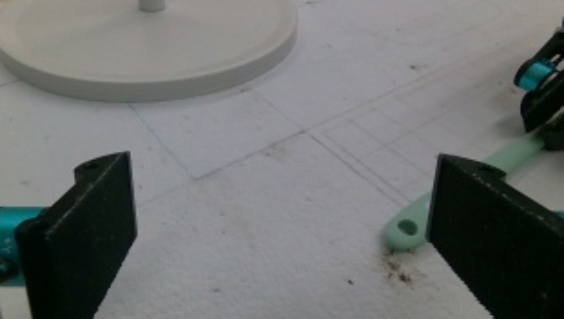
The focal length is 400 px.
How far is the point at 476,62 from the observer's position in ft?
0.93

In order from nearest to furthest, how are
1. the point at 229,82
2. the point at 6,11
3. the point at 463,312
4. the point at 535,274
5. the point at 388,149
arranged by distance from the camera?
the point at 535,274 → the point at 463,312 → the point at 388,149 → the point at 229,82 → the point at 6,11

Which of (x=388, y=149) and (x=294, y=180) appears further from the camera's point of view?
(x=388, y=149)

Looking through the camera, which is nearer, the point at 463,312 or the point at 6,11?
the point at 463,312

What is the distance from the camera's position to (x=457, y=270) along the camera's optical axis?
0.316ft

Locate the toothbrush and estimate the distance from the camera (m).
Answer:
(412,218), 0.162 m

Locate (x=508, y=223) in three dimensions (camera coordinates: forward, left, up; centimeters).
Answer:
(7.9, -4.3, -1.2)

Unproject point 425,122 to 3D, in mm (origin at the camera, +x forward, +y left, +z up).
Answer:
(223, -78, 20)

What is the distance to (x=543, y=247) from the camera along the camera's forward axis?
71mm

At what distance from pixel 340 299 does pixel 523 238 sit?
0.07m

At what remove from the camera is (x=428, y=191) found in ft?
0.60

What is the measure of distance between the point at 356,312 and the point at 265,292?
3.1 cm

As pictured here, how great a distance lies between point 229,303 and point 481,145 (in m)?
0.15

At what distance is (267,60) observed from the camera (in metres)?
0.25

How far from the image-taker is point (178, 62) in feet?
0.75

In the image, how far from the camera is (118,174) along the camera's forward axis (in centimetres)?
9.3

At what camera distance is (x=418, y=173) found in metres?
0.19
